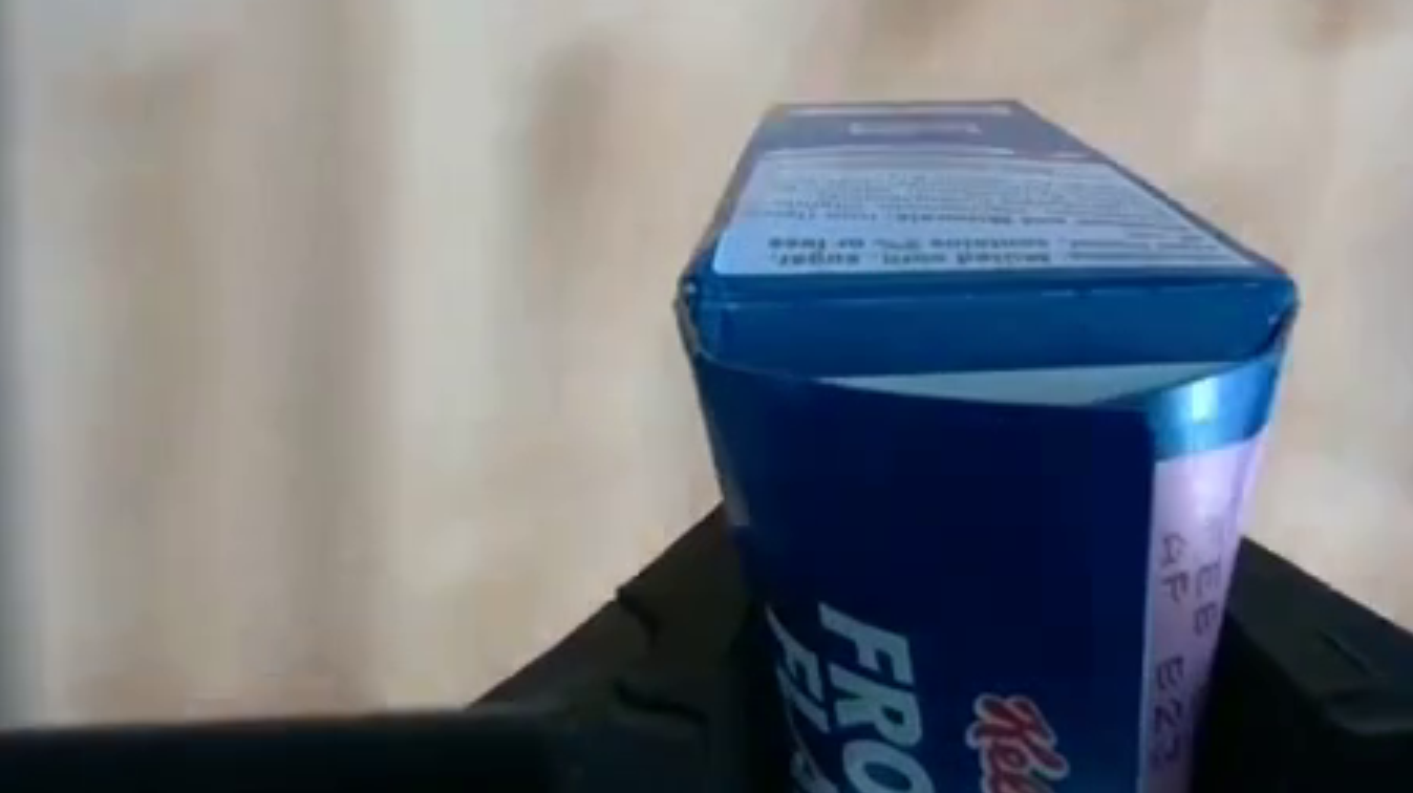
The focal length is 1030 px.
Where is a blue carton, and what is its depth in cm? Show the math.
Pixel: (983, 335)
Endpoints: (725, 501), (1244, 501)
Size in the image = 1244 − 725 = 519 px
Real size ≈ 3.2 cm
Distance from the camera = focal length × real size / size in the image = 1030 × 3.2 / 519 = 6.4 cm
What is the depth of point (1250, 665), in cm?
6.9
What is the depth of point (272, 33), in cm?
26.9
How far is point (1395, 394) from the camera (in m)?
0.351
